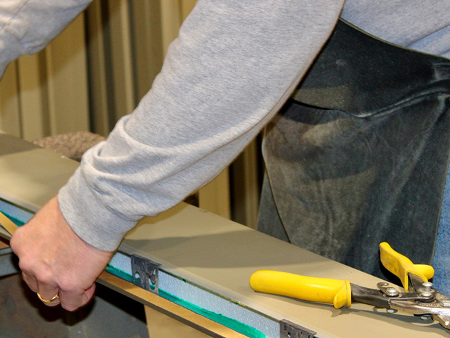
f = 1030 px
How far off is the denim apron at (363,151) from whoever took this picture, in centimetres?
about 136.8 cm
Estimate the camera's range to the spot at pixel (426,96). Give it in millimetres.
about 1298 mm
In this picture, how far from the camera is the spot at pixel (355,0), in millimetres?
about 1291 mm
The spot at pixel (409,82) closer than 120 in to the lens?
yes
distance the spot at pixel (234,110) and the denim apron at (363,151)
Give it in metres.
about 0.274 m
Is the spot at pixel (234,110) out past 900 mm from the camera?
yes
